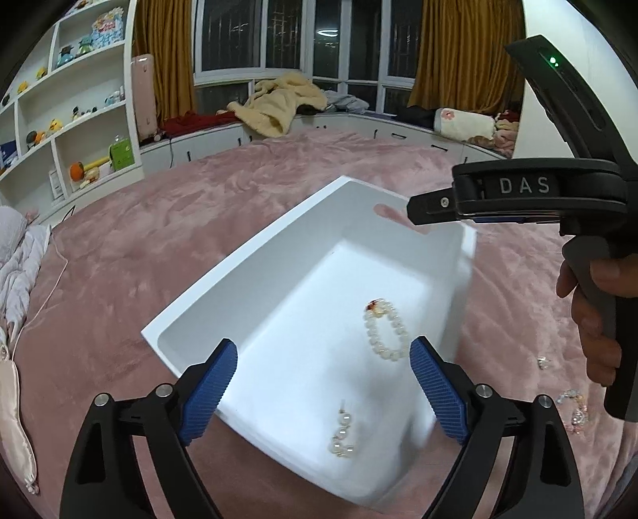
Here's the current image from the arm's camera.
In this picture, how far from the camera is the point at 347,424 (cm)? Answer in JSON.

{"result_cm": 19.1}

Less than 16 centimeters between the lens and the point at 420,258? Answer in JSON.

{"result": false}

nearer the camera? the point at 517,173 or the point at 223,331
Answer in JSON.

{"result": "point at 517,173"}

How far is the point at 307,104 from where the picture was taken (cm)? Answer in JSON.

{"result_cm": 158.4}

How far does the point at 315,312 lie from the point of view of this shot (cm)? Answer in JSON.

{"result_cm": 27.7}

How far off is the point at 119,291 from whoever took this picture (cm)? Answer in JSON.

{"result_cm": 24.8}

